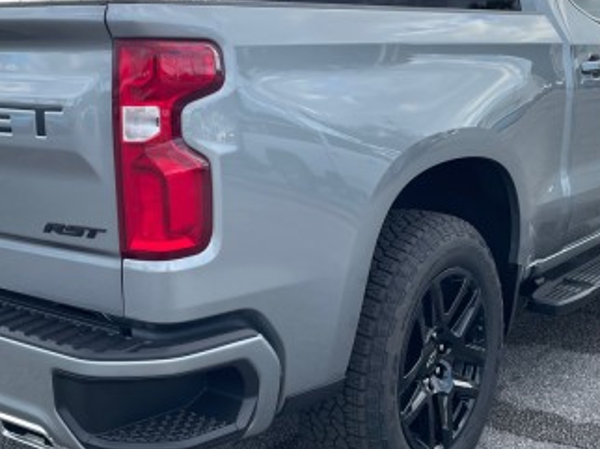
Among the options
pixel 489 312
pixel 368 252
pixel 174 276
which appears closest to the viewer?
pixel 174 276

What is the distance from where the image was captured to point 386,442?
8.29 ft

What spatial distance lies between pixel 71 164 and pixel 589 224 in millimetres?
2411

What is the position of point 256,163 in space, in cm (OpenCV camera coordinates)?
(-10, -14, 206)

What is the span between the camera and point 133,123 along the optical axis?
1.94 m

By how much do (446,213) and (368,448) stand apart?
916mm

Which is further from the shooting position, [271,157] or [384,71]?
[384,71]

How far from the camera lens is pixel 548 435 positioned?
10.6 feet

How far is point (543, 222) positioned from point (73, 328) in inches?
72.9

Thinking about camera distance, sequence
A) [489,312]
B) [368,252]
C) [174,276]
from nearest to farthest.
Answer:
[174,276] < [368,252] < [489,312]

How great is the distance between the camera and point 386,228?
2.63 meters

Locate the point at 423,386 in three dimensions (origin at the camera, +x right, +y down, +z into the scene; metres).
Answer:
(0.36, 0.48, 2.77)

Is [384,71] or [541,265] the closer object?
[384,71]

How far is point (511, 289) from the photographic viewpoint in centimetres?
328

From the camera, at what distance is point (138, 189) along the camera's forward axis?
1.95 m

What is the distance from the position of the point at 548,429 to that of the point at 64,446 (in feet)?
6.04

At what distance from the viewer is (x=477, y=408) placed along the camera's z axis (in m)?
2.95

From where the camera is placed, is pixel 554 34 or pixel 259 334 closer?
pixel 259 334

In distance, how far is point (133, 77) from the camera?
193cm

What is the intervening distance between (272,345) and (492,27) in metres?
1.35

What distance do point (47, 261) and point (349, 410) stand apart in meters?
0.89

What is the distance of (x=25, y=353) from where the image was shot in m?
2.04

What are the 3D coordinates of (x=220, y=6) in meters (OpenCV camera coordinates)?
(-0.18, -0.49, 2.05)
